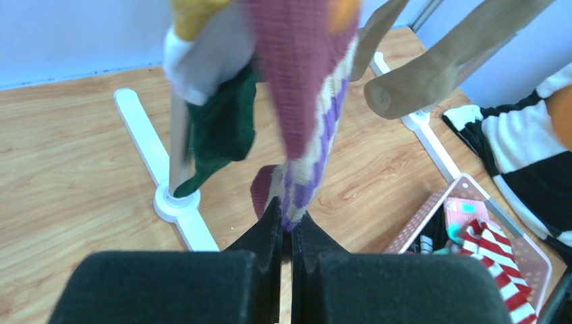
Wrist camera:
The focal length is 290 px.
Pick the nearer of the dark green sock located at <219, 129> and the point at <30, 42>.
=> the dark green sock located at <219, 129>
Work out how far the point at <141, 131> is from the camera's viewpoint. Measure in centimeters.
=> Approximately 41.4 centimeters.
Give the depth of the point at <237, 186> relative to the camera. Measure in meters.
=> 0.445 meters, roughly.
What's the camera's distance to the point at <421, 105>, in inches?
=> It's about 17.5 inches away.
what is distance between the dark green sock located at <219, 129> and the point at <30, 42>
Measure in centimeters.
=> Looks like 39.2 centimeters.
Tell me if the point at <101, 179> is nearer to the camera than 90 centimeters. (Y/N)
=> Y.
